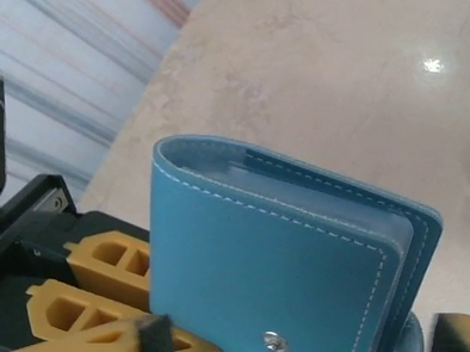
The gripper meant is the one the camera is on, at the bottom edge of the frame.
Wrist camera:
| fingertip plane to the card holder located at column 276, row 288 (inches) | 1 |
